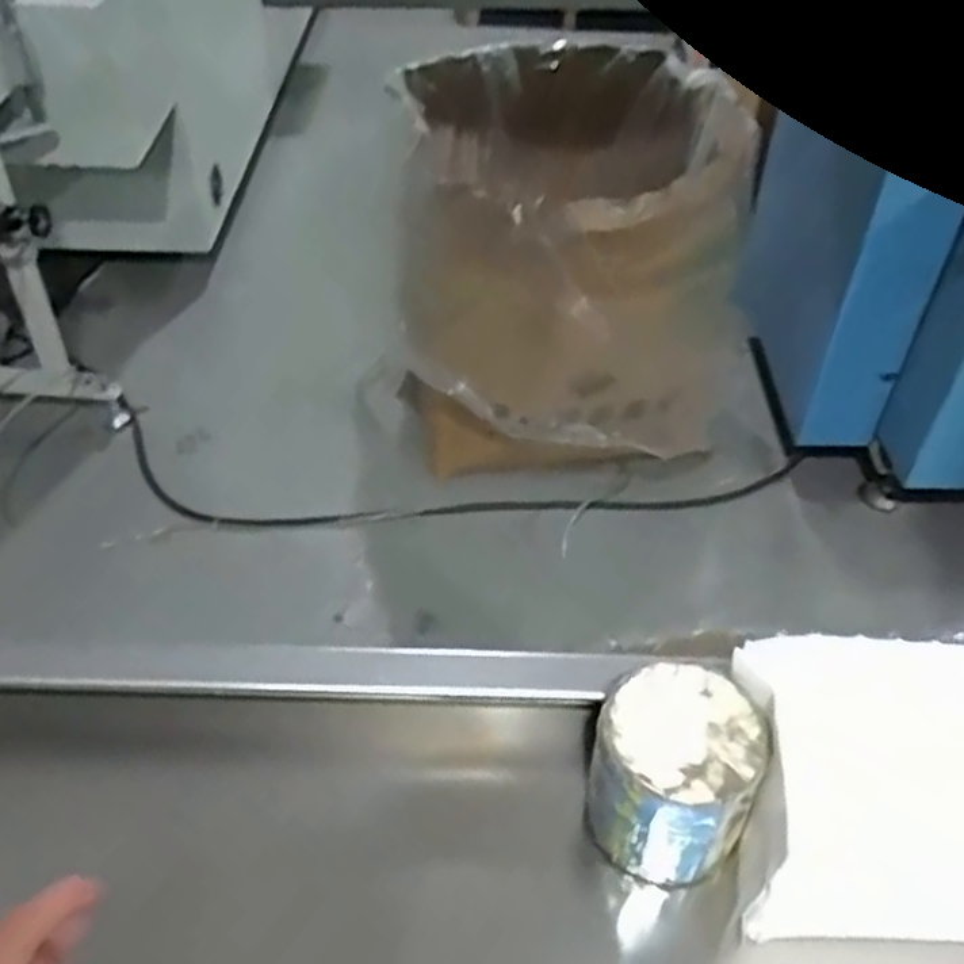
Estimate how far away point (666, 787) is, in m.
0.470
